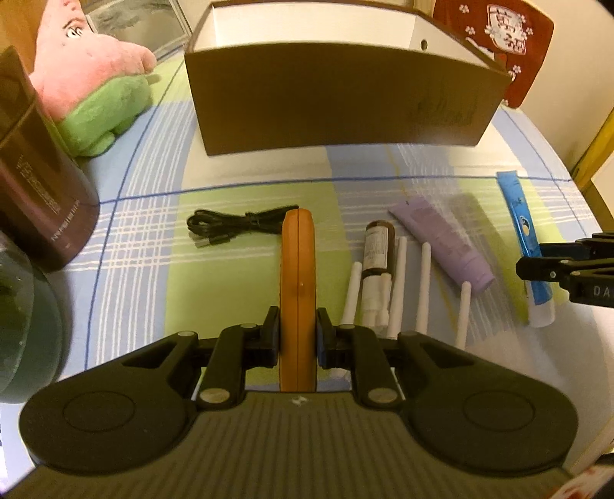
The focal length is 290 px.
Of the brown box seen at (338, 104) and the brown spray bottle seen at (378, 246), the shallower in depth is the brown spray bottle.
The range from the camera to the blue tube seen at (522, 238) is 18.3 cm.
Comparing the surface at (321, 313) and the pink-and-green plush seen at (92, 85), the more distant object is the pink-and-green plush seen at (92, 85).
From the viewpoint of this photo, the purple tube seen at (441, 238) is 21.7 cm away.
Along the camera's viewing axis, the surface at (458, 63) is 20.4 cm out.
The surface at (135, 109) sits 29.2 cm from the camera.
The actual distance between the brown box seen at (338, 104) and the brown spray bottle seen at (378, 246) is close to 14.0 cm.
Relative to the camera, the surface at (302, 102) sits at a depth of 23.8 cm.
